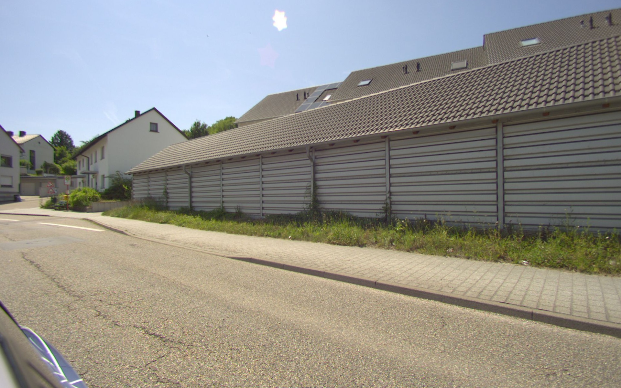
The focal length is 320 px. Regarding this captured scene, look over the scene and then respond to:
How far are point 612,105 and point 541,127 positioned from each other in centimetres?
110

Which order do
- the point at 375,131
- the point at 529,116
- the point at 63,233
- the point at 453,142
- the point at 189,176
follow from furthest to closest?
the point at 189,176 > the point at 63,233 > the point at 375,131 > the point at 453,142 > the point at 529,116

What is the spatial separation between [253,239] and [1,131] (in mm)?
52611

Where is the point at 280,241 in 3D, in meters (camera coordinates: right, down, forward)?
(-0.75, 1.39, 9.46)

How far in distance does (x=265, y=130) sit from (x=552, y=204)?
37.3 feet

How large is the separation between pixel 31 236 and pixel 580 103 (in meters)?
17.6

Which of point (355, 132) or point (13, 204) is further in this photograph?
point (13, 204)

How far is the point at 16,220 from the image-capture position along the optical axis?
834 inches

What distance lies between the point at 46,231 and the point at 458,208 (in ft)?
54.4

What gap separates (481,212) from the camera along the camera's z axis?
7636 millimetres

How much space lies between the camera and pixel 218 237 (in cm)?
1079

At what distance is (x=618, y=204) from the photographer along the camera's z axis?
6067 millimetres

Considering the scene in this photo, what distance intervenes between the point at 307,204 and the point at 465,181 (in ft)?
16.7

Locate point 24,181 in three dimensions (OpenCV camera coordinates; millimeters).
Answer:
(-47818, -1892, 54913)

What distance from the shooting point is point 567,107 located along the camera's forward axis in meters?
6.20

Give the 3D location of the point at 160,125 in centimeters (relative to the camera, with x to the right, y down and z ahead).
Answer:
(-1493, -676, 3329)

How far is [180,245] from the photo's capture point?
9.44 m

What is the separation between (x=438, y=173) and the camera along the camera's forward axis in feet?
27.0

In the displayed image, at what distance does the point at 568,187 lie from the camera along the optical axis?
255 inches

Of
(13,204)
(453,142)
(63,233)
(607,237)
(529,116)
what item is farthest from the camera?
(13,204)

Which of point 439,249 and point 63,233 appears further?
point 63,233

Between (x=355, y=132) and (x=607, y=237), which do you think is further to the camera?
(x=355, y=132)

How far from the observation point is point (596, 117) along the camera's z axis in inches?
244
